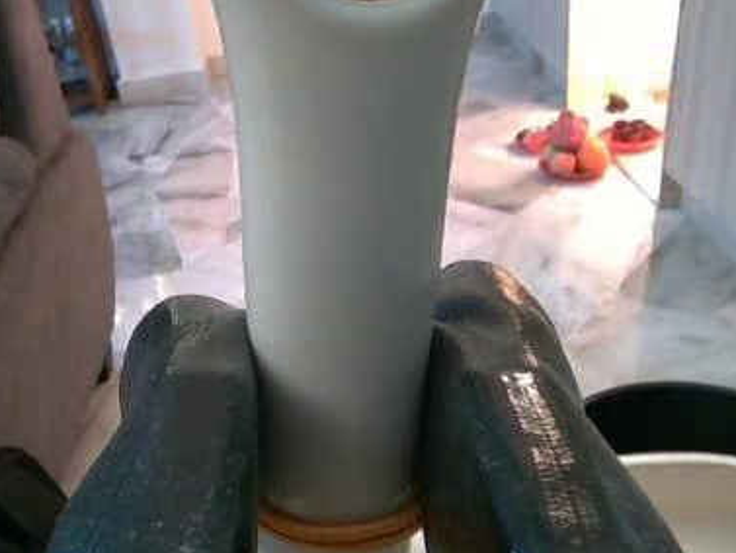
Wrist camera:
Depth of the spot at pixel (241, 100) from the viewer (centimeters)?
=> 7.1 centimeters
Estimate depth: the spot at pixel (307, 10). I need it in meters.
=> 0.063 meters
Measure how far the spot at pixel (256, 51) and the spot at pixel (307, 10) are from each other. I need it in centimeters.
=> 0.6 centimeters
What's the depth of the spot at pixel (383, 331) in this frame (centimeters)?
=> 7.9 centimeters
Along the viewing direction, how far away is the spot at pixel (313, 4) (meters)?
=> 0.062 meters
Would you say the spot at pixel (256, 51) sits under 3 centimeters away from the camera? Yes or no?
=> no
